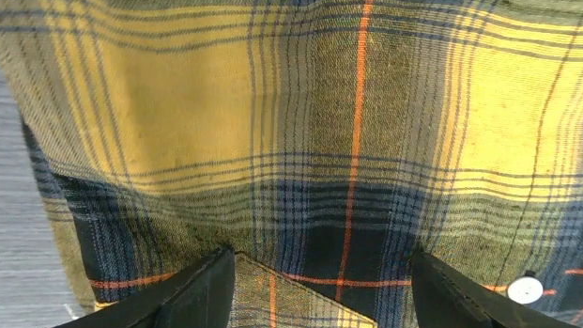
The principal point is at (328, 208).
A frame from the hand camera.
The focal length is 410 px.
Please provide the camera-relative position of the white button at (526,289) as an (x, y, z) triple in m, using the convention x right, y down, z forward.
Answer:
(0.082, 0.033, 0.166)
